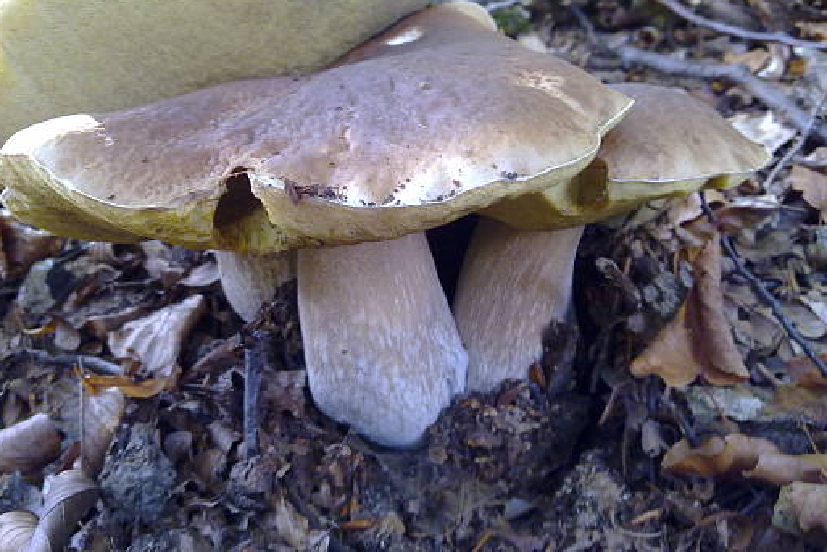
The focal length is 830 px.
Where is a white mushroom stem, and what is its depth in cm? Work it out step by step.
Position in the image: (379, 338)
Edges: (353, 246), (410, 446)
Size in pixels = √((410 - 353)² + (446 - 246)²) = 208 px
True size ≈ 6.3 cm
Depth = focal length · true size / size in pixels = 830 · 6.3 / 208 = 25.1 cm
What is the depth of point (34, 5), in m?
0.220
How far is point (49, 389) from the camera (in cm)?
29.3
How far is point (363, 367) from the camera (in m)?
0.253
